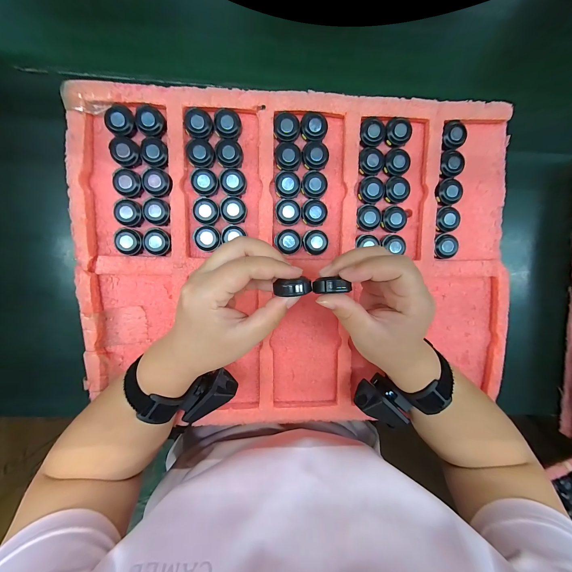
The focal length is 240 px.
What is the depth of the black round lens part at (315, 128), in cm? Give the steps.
Edges: (314, 112), (314, 141)
Physical span ≈ 3.3 cm
Span in the image = 141 - 112 = 29 px
Depth = focal length × physical span / span in the image = 240 × 3.3 / 29 = 27.3 cm
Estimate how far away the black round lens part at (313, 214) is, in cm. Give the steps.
Edges: (314, 199), (314, 226)
Physical span ≈ 3.1 cm
Span in the image = 226 - 199 = 27 px
Depth = focal length × physical span / span in the image = 240 × 3.1 / 27 = 27.6 cm
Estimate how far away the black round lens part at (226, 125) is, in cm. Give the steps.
Edges: (227, 108), (227, 138)
Physical span ≈ 3.3 cm
Span in the image = 138 - 108 = 30 px
Depth = focal length × physical span / span in the image = 240 × 3.3 / 30 = 26.4 cm
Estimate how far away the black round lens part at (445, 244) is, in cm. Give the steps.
Edges: (445, 233), (445, 259)
Physical span ≈ 3.2 cm
Span in the image = 259 - 233 = 26 px
Depth = focal length × physical span / span in the image = 240 × 3.2 / 26 = 29.5 cm
